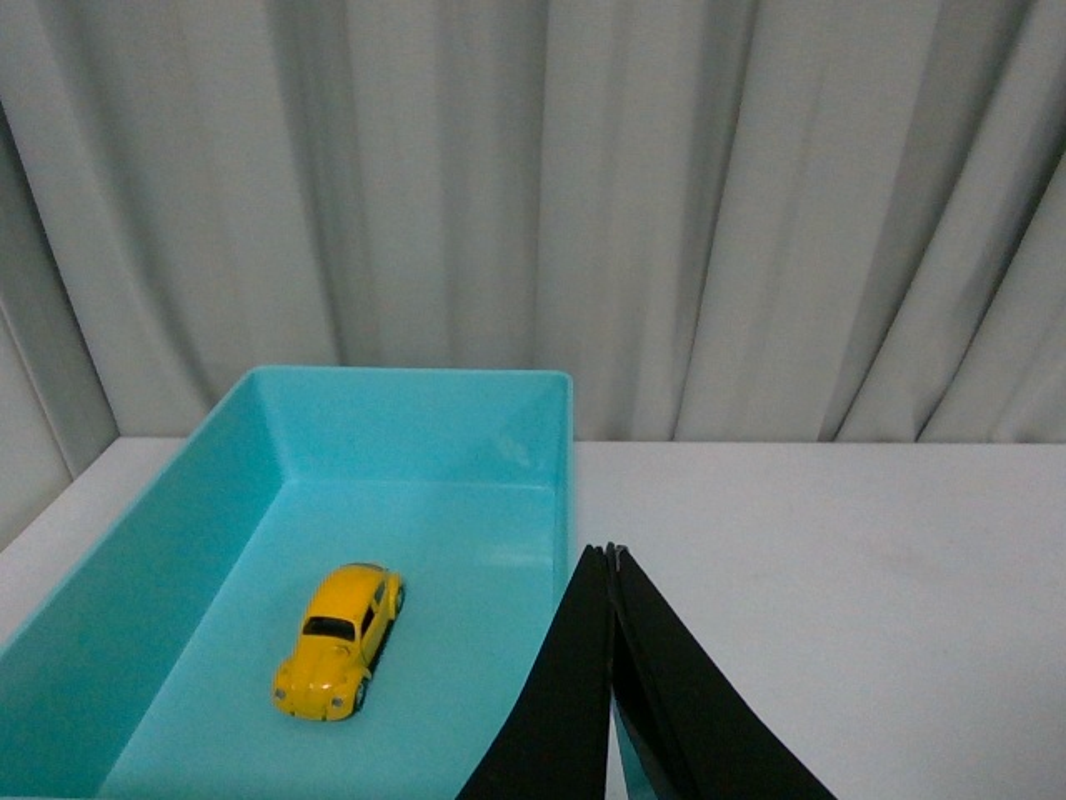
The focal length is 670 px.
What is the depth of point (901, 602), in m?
0.45
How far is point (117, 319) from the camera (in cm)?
52.4
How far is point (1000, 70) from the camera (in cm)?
43.6
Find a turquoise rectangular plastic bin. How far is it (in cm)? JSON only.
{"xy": [430, 474], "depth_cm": 53.5}
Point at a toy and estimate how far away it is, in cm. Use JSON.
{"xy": [320, 684], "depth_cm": 34.6}
